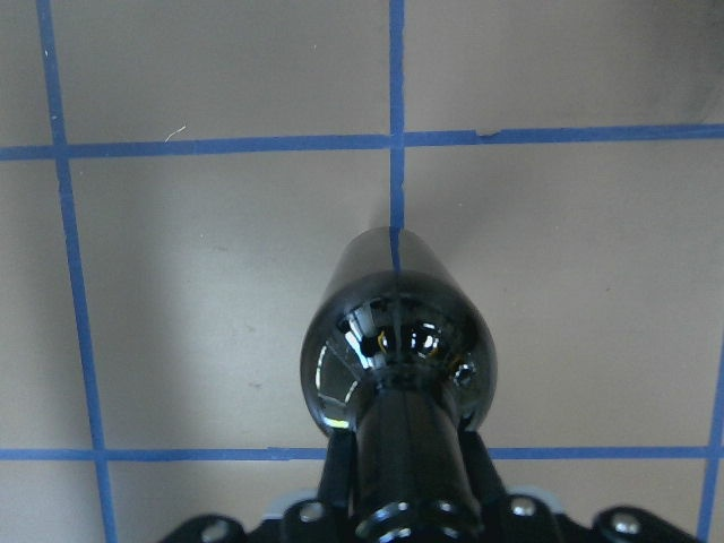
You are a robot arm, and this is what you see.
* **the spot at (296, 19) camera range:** 13.8 in.
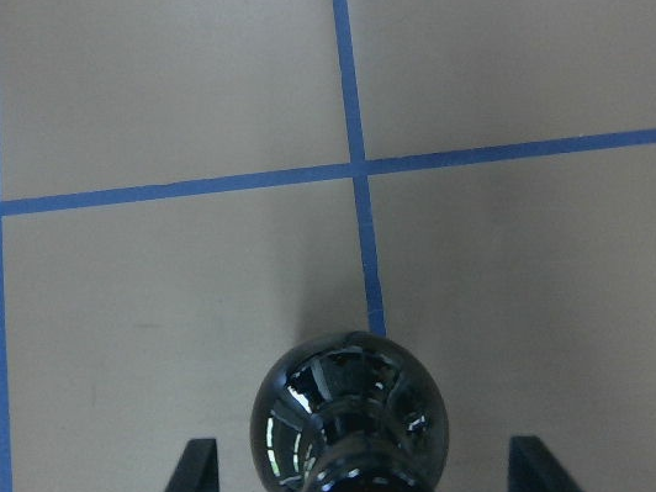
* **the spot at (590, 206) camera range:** 14.7 in.
